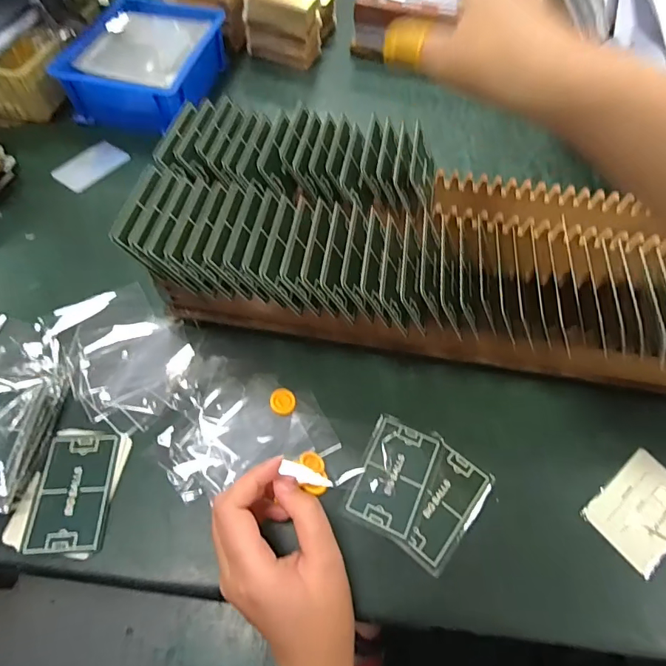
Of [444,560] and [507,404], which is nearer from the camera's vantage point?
[444,560]

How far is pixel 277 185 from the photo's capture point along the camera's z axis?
382 mm

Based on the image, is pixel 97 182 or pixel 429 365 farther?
pixel 97 182

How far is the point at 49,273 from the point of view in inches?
17.21

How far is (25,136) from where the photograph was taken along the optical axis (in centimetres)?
51.8

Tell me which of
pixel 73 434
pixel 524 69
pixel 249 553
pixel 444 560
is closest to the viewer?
pixel 524 69

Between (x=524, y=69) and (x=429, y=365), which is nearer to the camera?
(x=524, y=69)

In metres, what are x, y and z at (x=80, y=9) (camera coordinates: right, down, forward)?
(-0.310, -0.398, 0.538)

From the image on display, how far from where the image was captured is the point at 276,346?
405 millimetres

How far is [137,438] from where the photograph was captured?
0.356 m

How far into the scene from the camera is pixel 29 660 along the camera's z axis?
0.900 meters

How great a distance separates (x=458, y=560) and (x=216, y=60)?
643 mm

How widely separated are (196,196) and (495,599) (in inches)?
14.72

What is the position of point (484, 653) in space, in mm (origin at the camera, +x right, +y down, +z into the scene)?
(140, 295, 411)

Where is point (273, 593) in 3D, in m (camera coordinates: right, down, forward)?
(-0.033, 0.145, 0.250)

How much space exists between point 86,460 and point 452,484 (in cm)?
28.5

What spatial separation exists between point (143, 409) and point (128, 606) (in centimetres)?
79.4

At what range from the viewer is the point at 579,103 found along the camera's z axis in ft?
0.642

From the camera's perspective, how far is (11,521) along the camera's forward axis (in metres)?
0.322

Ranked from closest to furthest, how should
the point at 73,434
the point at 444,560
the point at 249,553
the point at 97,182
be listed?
the point at 249,553, the point at 444,560, the point at 73,434, the point at 97,182

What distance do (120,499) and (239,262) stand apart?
19.8 centimetres

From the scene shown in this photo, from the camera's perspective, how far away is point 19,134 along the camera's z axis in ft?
1.694

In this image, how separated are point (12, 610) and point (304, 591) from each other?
1.027m
